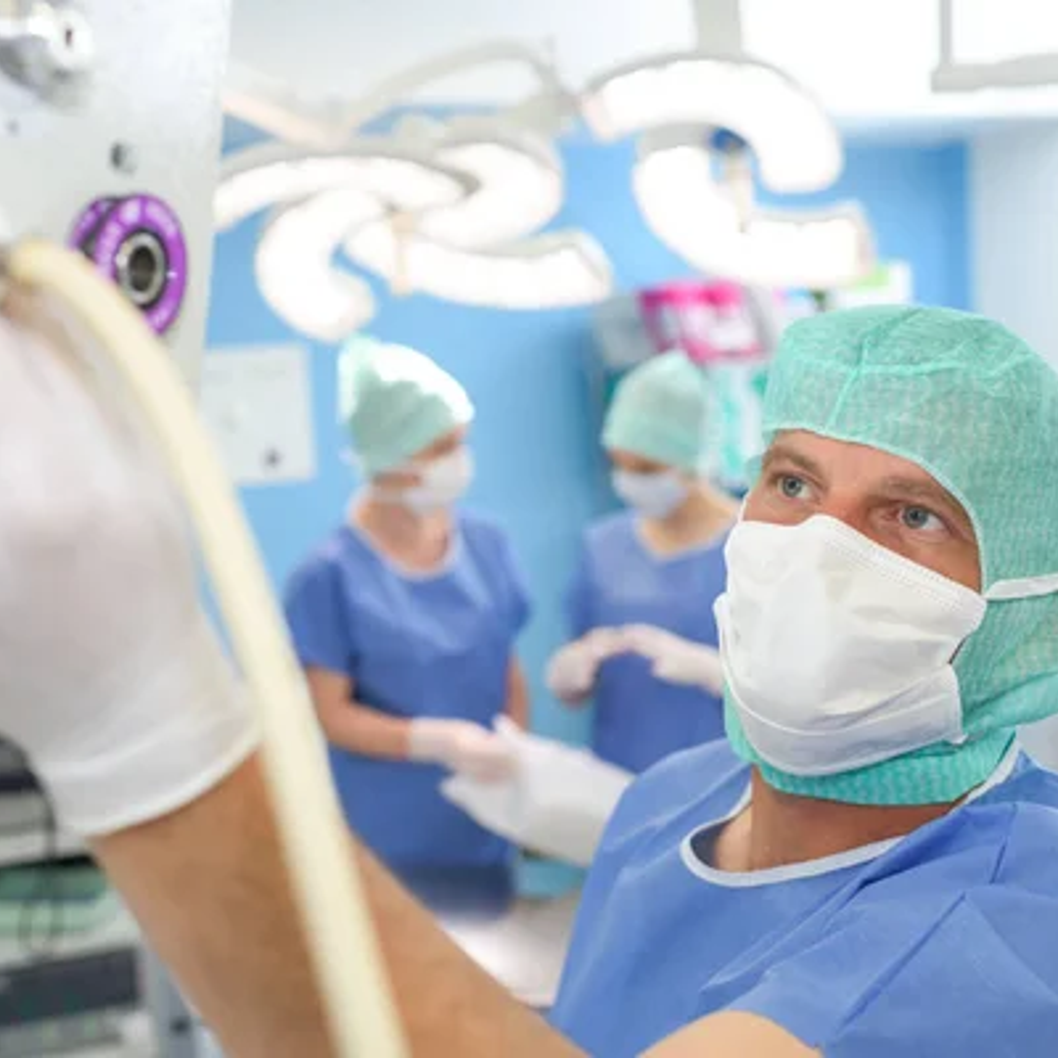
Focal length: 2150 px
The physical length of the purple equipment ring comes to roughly 2 inches.
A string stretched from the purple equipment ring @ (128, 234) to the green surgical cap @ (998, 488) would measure 22 inches.
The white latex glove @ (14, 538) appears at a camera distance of 28 inches.
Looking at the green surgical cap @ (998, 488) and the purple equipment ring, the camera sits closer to the purple equipment ring.
